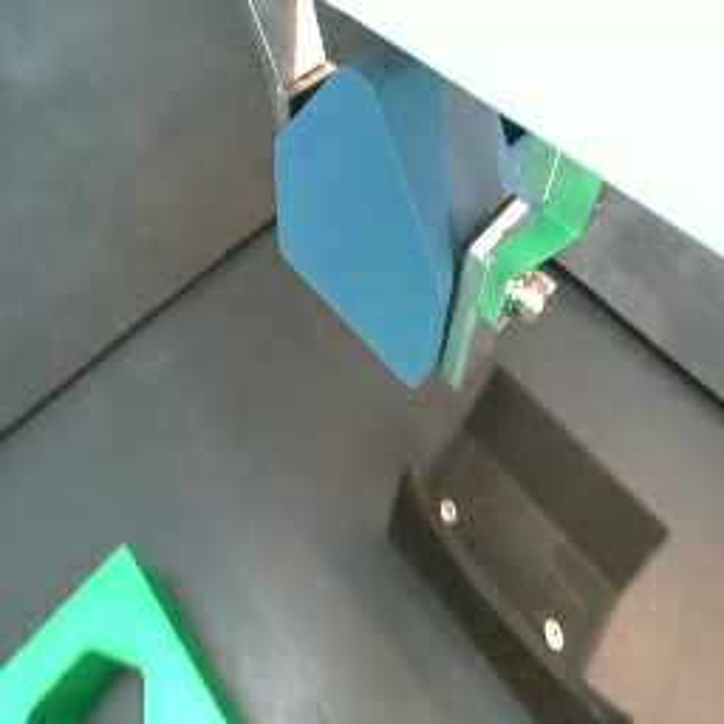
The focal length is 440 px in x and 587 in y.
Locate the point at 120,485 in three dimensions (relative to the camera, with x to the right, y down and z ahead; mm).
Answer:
(-150, 58, 284)

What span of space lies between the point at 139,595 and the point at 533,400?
23.6 cm

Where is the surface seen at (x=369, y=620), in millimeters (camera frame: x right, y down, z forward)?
(9, 112, 256)

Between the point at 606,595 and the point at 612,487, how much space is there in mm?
48

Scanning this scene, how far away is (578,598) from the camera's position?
25.9cm

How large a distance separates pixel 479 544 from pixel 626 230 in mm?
223

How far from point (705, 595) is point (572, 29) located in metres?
0.312

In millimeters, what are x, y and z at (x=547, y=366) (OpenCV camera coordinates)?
(147, 1, 336)

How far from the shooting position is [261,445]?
29.9 cm

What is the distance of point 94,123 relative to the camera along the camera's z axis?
0.301 m

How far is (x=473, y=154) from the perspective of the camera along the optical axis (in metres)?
0.125

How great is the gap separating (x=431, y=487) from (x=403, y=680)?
0.085 meters

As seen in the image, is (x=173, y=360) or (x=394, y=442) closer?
(x=394, y=442)

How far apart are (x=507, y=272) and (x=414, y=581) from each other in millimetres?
197

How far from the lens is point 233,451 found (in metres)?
0.297

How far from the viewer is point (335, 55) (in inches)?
15.59

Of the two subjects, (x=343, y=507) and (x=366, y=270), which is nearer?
(x=366, y=270)

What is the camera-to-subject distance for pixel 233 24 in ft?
1.130

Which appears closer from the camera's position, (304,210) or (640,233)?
(304,210)

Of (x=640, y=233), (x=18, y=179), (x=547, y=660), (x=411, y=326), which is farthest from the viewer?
(x=640, y=233)

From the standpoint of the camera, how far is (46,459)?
0.289m

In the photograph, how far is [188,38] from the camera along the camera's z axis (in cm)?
32.8

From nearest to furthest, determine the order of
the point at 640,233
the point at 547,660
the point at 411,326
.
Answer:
the point at 411,326 → the point at 547,660 → the point at 640,233
